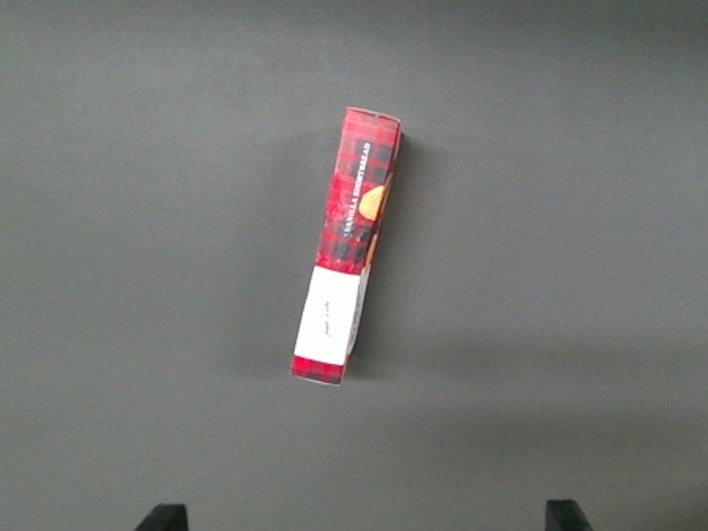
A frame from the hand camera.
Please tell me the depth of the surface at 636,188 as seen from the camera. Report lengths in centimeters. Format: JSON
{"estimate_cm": 53.0}

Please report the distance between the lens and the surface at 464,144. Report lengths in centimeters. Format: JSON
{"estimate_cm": 53.7}

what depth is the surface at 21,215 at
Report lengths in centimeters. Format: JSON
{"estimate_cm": 56.9}

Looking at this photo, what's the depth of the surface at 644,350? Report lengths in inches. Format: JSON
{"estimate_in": 21.4}

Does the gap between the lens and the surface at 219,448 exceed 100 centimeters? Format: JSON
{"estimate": false}

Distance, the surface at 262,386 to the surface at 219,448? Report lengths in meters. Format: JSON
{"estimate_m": 0.074}

